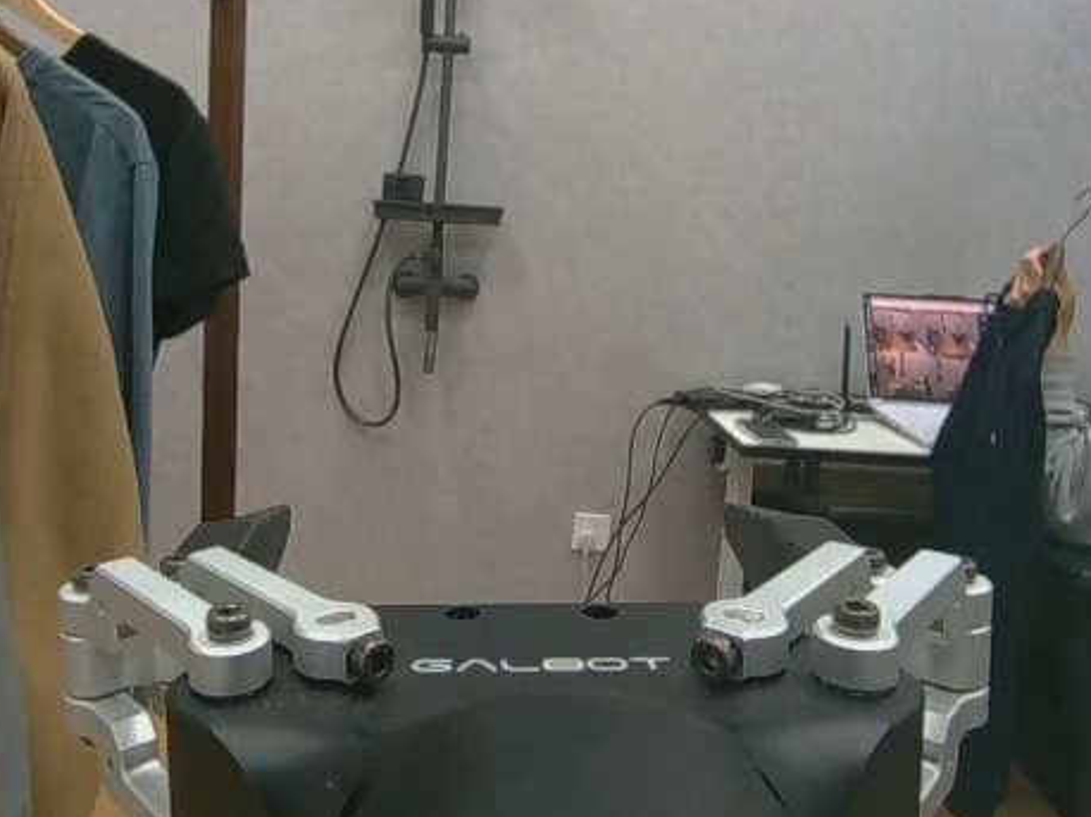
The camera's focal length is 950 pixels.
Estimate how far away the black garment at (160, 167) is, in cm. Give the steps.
True span ≈ 25.8 cm
Endpoints: (123, 54), (209, 312)
Apparent span = √((209 - 123)² + (312 - 54)²) = 272 px
Distance from the camera = focal length × true span / apparent span = 950 × 25.8 / 272 = 90.1 cm
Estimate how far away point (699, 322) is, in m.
2.143
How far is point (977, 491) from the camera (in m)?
1.295
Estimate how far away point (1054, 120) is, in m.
2.086
